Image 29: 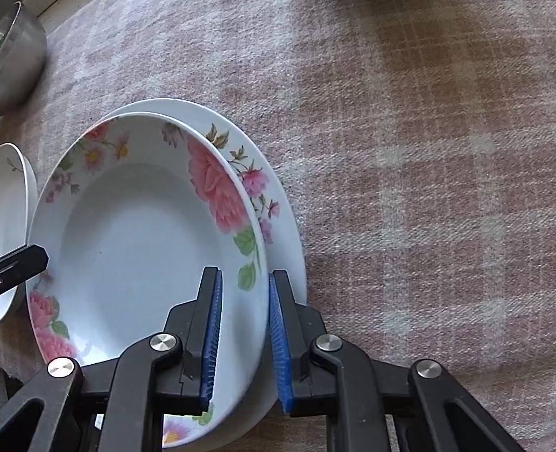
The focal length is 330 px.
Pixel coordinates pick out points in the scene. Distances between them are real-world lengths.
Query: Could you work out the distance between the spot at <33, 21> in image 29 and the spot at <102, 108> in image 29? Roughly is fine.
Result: 174 mm
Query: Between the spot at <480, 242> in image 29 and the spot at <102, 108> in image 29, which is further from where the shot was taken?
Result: The spot at <102, 108> in image 29
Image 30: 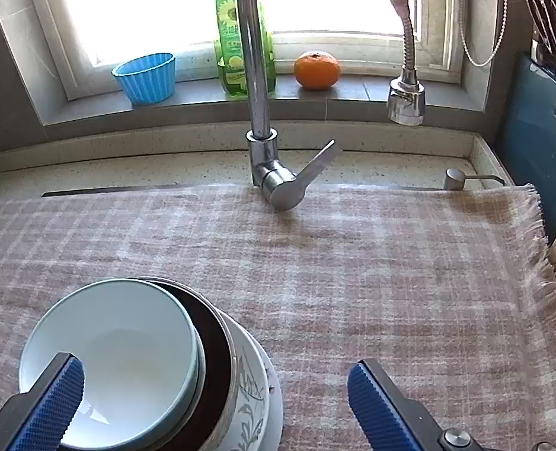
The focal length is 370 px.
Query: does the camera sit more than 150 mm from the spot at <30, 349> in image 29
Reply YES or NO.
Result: YES
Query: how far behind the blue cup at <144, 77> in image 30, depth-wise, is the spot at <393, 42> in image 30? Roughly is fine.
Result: 85 mm
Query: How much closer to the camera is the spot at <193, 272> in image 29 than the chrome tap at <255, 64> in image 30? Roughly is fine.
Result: 200 mm
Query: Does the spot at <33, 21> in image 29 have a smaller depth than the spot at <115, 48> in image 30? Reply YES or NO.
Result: YES
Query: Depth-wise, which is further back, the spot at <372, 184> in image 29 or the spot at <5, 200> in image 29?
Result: The spot at <5, 200> in image 29
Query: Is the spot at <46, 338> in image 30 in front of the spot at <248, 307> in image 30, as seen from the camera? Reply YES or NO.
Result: YES
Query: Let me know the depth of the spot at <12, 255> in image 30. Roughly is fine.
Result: 405 mm
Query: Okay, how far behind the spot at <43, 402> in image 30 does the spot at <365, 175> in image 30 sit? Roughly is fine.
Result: 465 mm
